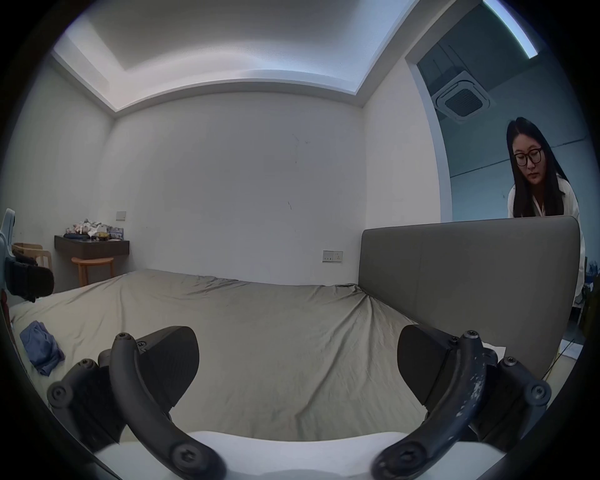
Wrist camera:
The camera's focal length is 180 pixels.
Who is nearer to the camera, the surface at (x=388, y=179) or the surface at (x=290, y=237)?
the surface at (x=388, y=179)

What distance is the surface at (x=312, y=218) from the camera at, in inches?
approx. 57.5 inches

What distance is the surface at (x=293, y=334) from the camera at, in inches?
approx. 26.0 inches

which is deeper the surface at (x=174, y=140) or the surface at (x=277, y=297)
the surface at (x=174, y=140)

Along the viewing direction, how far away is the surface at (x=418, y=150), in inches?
approx. 32.2 inches

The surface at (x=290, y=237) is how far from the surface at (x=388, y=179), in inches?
approx. 35.2 inches

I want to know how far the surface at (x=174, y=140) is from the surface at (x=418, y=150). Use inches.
approx. 80.7 inches

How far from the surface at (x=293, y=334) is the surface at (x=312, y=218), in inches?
approx. 38.9 inches

